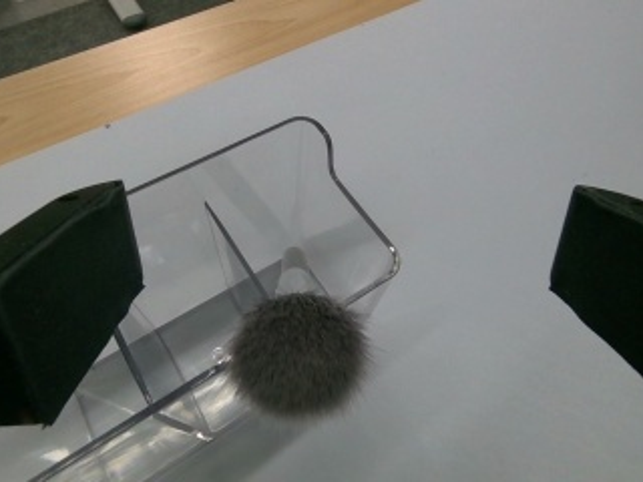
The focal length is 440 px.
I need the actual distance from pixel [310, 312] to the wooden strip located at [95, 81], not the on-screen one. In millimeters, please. around 309 millimetres
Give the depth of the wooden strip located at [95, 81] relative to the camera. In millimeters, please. around 312 millimetres
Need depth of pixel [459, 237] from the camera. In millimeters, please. around 249 millimetres
